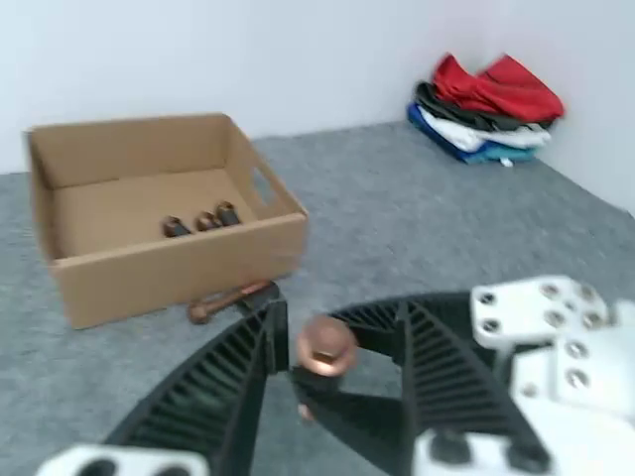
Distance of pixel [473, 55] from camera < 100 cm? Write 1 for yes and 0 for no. 1
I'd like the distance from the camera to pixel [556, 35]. The camera depth at pixel [556, 35] is 65.5 cm.
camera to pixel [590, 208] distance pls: The z-distance from the camera to pixel [590, 208] is 62.6 cm.
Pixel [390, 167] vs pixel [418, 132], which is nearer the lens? In the comparison between pixel [390, 167] and pixel [418, 132], the closer to the camera is pixel [390, 167].
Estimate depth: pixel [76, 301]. The picture puts pixel [76, 301] at a depth of 31.3 cm.
